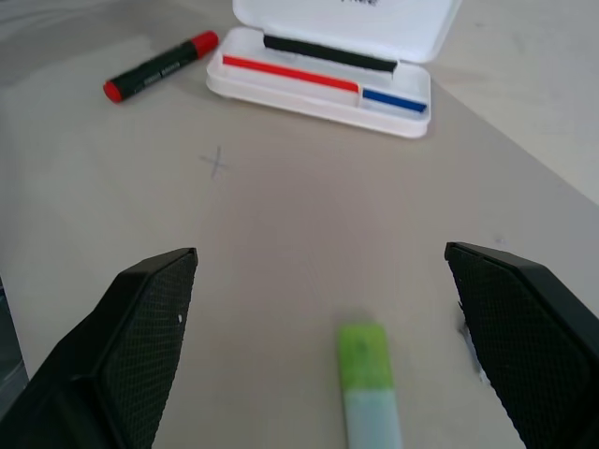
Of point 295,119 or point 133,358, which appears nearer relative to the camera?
point 133,358

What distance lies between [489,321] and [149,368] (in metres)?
0.071

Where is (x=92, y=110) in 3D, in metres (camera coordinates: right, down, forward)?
(-0.164, -0.092, 0.298)

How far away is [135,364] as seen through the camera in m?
0.064

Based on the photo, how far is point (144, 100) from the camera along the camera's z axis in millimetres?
308

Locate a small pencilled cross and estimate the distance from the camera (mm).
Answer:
(216, 162), 279 mm

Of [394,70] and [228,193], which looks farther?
[394,70]

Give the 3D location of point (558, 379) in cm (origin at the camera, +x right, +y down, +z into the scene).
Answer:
(4.4, 2.6, 6.1)

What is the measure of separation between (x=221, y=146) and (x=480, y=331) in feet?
0.797

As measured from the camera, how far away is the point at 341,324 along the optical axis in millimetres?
216

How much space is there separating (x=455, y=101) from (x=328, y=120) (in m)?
0.128

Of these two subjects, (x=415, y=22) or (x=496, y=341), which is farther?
(x=415, y=22)

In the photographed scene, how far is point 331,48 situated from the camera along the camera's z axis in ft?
1.095

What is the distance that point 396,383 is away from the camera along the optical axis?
198mm

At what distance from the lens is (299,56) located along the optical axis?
0.343 m

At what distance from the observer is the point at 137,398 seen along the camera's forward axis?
2.51 inches

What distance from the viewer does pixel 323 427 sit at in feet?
0.601

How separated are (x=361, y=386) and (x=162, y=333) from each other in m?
0.150
